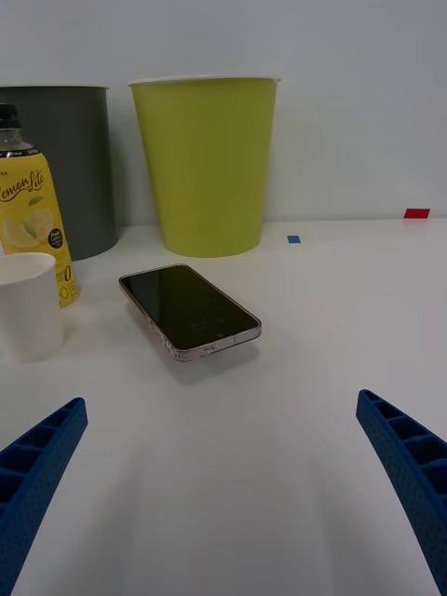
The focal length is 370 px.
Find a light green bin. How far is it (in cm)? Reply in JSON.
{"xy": [206, 163], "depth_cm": 47.1}
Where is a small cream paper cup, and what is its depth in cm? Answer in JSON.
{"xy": [28, 304], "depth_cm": 29.8}
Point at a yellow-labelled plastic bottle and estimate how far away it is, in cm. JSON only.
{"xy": [31, 224], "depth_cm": 36.2}
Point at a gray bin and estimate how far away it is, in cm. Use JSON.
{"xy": [58, 169], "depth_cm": 47.6}
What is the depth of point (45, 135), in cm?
45.0
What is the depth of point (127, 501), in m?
0.209
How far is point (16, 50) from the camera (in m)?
0.553
